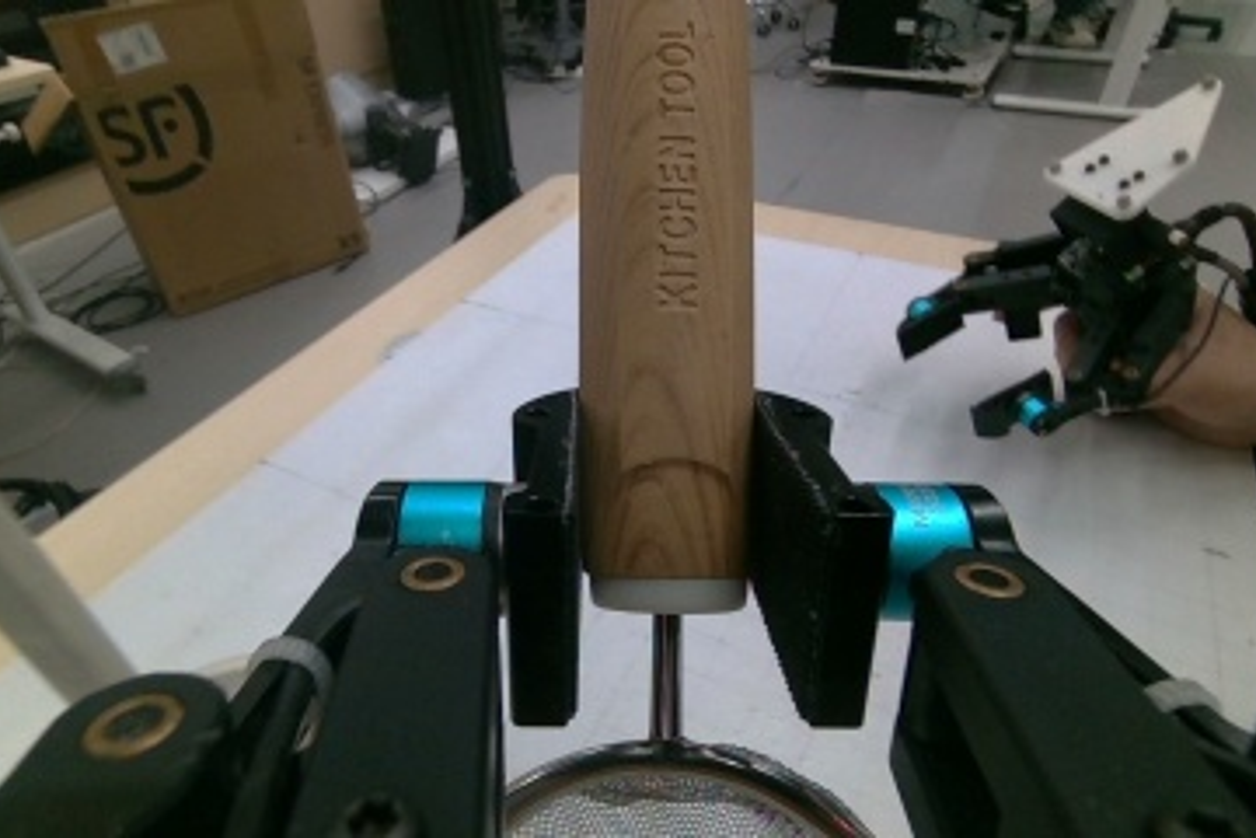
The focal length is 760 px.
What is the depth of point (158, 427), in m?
1.520
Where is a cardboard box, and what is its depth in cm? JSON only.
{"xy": [190, 75], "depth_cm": 161.8}
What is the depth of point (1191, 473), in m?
0.410
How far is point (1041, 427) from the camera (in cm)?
36.3
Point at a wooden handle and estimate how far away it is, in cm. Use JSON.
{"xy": [664, 172], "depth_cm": 10.0}
